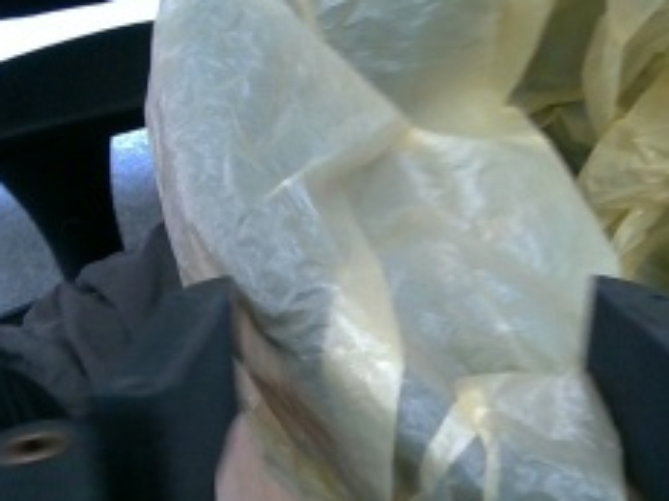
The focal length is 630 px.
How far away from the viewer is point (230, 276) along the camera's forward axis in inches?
3.83

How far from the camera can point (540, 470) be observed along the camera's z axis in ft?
0.25

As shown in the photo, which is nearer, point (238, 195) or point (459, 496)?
point (459, 496)

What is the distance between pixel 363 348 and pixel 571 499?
0.106ft

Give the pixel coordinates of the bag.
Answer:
[424,375]

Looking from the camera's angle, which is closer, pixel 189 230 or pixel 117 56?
pixel 189 230

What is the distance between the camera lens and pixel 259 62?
0.455 ft

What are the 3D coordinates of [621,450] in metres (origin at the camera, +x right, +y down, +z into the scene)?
(0.040, 0.028, 0.084)

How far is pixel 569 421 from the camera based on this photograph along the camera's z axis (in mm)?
87

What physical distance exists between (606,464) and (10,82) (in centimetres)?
50.9

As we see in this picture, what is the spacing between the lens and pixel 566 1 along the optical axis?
0.26 metres

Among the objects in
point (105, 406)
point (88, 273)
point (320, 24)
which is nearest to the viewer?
point (105, 406)

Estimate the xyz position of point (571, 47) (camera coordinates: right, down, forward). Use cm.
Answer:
(10.3, -8.8, 27.4)

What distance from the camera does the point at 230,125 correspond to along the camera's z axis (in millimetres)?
121

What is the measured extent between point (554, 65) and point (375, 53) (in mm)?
117

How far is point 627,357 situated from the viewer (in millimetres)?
84

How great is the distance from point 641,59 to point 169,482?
25.8cm

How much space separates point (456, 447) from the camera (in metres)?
0.08
